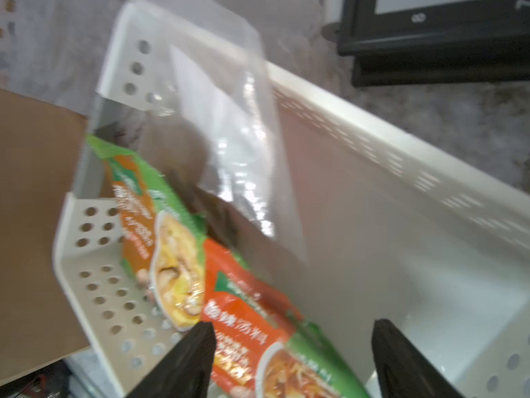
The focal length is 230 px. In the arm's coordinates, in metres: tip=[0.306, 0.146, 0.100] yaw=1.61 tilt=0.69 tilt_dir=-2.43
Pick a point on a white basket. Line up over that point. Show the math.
White basket: at (501, 284)
Going straight down, the gripper lands at: (346, 282)
Error right in the image ≈ 0.085 m
Error up in the image ≈ 0.009 m
Image right, in the arm's axes = (cos(yaw), sin(yaw)) = (cos(1.61), sin(1.61)) = (-0.039, 0.999)
Image up, in the arm's axes = (-sin(yaw), cos(yaw)) = (-0.999, -0.039)
Move = error right × image right + error up × image up = 0.085 × (-0.039, 0.999) + 0.009 × (-0.999, -0.039) = (-0.012, 0.085) m
Target = tip + move = (0.306, 0.146) + (-0.012, 0.085) = (0.294, 0.231) m
Length of the move = √((-0.012)² + 0.085²) = 0.086 m
Lined up already (within 0.02 m)? 0.086 ≥ 0.02, so no
